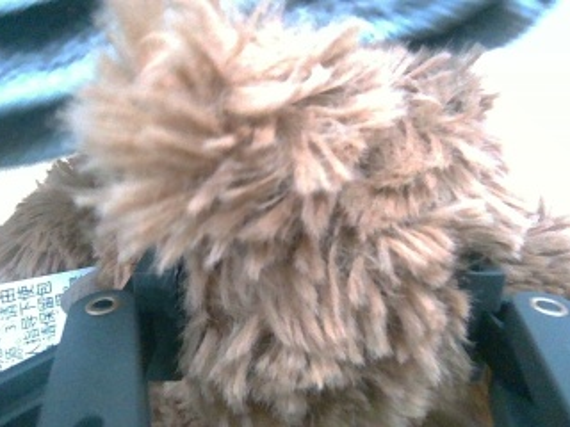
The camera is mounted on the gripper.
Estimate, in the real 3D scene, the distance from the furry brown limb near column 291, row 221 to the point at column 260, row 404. roughly 3.5 centimetres
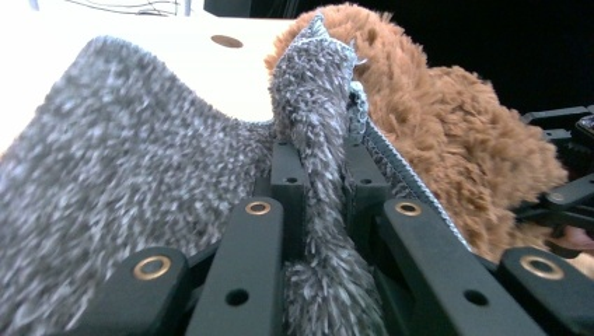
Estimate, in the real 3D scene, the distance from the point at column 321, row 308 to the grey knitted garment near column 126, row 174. roughly 10.8 centimetres
